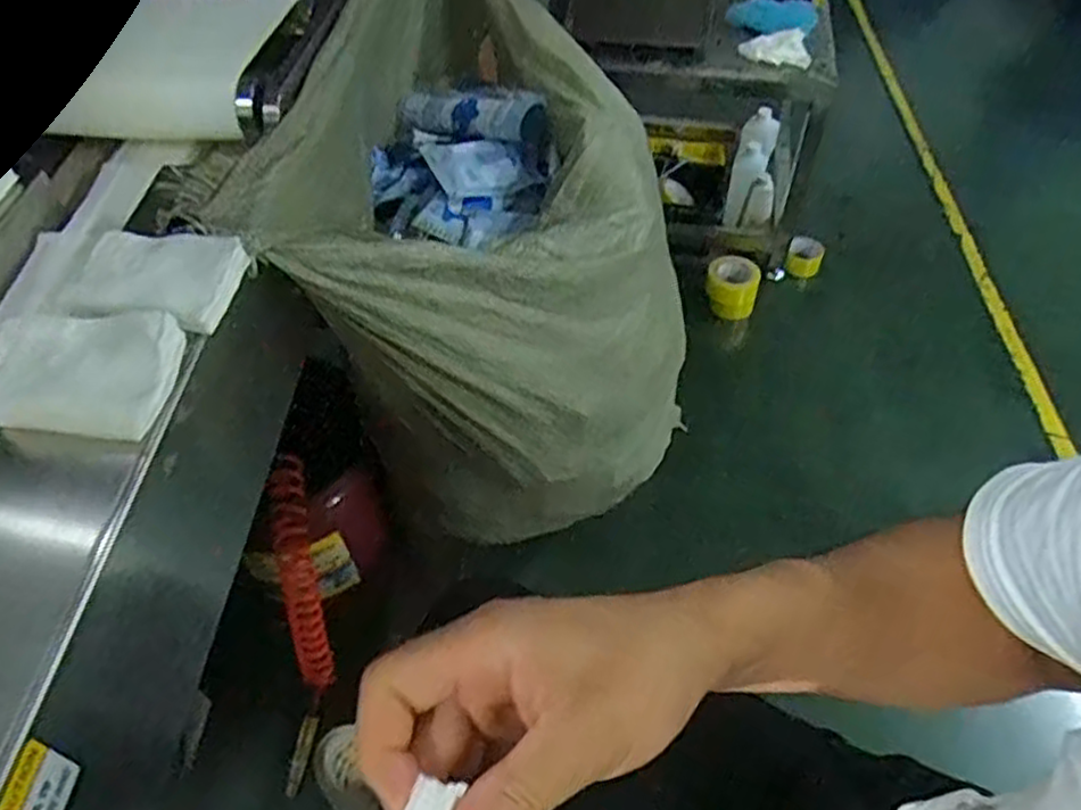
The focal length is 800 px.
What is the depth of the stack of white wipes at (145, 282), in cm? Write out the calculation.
Edges: (85, 260), (238, 290)
Real size: about 10.4 cm
Size in pixels = sqrt((238 - 85)^2 + (290 - 260)^2) = 156 px
Distance from the camera = focal length * real size / size in pixels = 800 * 10.4 / 156 = 53.3 cm
